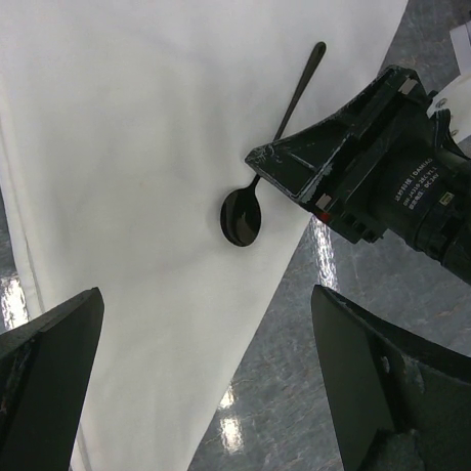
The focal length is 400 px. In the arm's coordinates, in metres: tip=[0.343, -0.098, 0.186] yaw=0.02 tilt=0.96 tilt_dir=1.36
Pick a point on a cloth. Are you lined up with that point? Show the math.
Cloth: at (128, 108)
Where the gripper would land, going straight down: (140, 281)
Offset right in the image ~ -0.011 m
Offset up in the image ~ 0.135 m
Image right, in the arm's axes = (cos(yaw), sin(yaw)) = (cos(0.02), sin(0.02)) = (1.000, 0.020)
Image up, in the arm's axes = (-sin(yaw), cos(yaw)) = (-0.020, 1.000)
Move = offset right * image right + offset up * image up = -0.011 * (1.000, 0.020) + 0.135 * (-0.020, 1.000) = (-0.014, 0.135) m
Goal = tip + move = (0.343, -0.098) + (-0.014, 0.135) = (0.329, 0.037) m
Distance to move = sqrt((-0.014)**2 + 0.135**2) = 0.136 m
Lined up (within 0.02 m)? 0.136 >= 0.02, so no
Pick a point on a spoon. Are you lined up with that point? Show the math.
Spoon: at (240, 210)
Where the gripper would land, going straight down: (140, 281)
Offset right in the image ~ 0.078 m
Offset up in the image ~ 0.056 m
Image right, in the arm's axes = (cos(yaw), sin(yaw)) = (cos(0.02), sin(0.02)) = (1.000, 0.020)
Image up, in the arm's axes = (-sin(yaw), cos(yaw)) = (-0.020, 1.000)
Move = offset right * image right + offset up * image up = 0.078 * (1.000, 0.020) + 0.056 * (-0.020, 1.000) = (0.077, 0.058) m
Goal = tip + move = (0.343, -0.098) + (0.077, 0.058) = (0.420, -0.040) m
Distance to move = sqrt(0.077**2 + 0.058**2) = 0.096 m
Lined up (within 0.02 m)? 0.096 >= 0.02, so no
